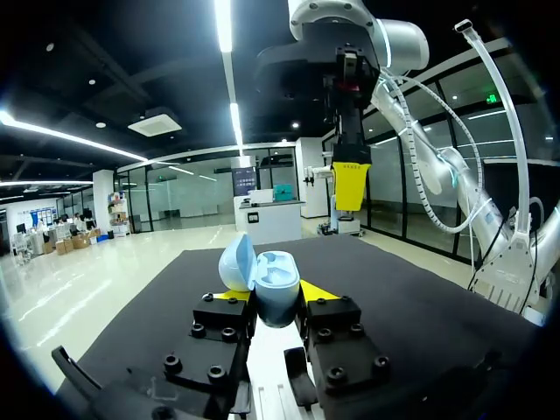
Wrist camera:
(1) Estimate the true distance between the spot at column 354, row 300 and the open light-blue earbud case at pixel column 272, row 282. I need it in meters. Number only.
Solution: 0.26
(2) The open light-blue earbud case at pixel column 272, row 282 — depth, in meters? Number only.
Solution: 0.09
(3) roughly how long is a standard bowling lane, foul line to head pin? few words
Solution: 60 feet, about 18.3 m
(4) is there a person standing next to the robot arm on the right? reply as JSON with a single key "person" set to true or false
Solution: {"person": false}
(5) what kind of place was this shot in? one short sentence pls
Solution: It's a large indoor lab or office space with glass partitions and a dark ceiling.
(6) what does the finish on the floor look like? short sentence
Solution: The floor is pale and glossy, with streaks of light reflected in it.
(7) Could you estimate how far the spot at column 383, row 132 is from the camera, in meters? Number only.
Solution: 2.81
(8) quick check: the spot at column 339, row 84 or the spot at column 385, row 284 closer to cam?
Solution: spot at column 339, row 84
